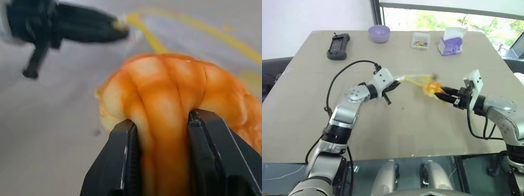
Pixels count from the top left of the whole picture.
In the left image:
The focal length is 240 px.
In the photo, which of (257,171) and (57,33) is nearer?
(257,171)

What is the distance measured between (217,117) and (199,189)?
0.024 m

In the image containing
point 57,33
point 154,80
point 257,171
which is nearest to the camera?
point 257,171

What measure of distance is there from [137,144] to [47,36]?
0.199 m

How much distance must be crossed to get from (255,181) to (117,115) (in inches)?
2.03

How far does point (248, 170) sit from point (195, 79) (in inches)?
1.72

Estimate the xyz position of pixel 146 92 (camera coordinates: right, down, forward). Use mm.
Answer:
(6, -2, 84)

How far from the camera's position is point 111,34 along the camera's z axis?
244mm

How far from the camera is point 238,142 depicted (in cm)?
6.6

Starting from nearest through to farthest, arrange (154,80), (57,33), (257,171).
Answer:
1. (257,171)
2. (154,80)
3. (57,33)

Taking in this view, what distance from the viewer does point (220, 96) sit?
9.5cm

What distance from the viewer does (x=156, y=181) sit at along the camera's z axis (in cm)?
7.5

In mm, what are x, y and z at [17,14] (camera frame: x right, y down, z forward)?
(-107, -80, 230)

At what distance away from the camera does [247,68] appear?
245mm

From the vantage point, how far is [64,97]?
26.2 centimetres

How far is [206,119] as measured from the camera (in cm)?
7.6

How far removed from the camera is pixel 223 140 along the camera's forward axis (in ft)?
0.218

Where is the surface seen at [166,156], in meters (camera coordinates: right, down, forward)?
(0.011, 0.018, 0.075)

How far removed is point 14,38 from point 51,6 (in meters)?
0.050

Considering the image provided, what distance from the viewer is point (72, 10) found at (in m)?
0.244

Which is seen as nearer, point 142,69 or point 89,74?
point 142,69

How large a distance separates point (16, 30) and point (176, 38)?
0.181 m

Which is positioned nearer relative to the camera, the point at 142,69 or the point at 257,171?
the point at 257,171
